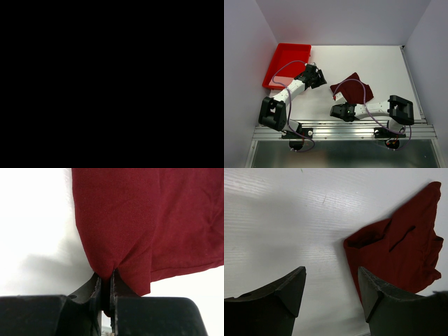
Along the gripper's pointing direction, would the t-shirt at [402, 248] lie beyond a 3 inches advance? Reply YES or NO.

YES

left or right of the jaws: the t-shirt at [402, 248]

Right

